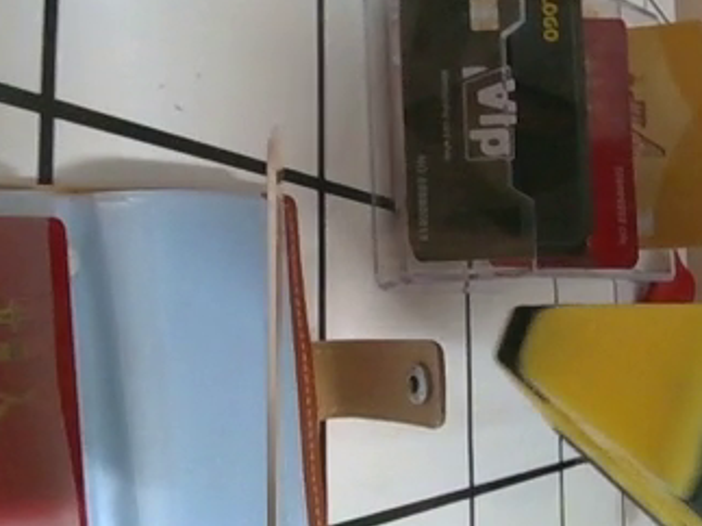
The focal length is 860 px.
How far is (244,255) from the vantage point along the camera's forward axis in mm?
205

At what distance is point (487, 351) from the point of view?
347mm

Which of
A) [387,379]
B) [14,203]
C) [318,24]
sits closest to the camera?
[14,203]

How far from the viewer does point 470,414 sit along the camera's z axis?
329 mm

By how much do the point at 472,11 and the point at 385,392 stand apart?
13.0cm

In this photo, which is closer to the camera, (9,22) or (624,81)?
(9,22)

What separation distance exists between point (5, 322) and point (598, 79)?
0.759 feet

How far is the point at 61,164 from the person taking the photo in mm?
171

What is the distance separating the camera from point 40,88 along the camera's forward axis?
6.62 inches

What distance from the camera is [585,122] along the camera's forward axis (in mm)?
283

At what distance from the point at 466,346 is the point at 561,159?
8.7cm

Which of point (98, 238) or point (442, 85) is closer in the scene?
point (98, 238)

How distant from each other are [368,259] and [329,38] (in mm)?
69

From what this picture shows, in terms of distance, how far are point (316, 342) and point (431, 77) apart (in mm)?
98

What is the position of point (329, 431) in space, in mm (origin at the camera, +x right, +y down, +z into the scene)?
(-7, 49, 248)

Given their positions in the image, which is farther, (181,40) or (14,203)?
(181,40)

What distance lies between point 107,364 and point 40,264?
0.027m

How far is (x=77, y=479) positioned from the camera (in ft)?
0.504

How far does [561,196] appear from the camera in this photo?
27.6 centimetres

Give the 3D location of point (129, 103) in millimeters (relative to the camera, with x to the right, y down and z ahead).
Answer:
(-50, -36, 189)

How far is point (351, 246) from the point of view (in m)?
0.265

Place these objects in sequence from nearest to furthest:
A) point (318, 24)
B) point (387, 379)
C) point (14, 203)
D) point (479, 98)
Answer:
point (14, 203) < point (387, 379) < point (318, 24) < point (479, 98)

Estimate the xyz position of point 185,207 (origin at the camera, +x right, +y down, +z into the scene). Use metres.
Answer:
(-0.037, -0.012, 0.190)
